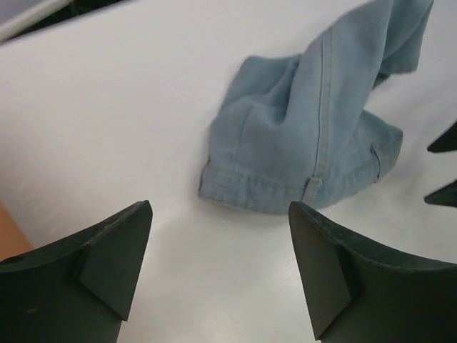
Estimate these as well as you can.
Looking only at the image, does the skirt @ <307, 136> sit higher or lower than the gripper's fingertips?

higher

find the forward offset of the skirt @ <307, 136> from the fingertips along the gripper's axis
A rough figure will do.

15 centimetres

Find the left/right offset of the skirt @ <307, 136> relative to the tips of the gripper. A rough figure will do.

9 centimetres right

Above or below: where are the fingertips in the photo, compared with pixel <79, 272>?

above

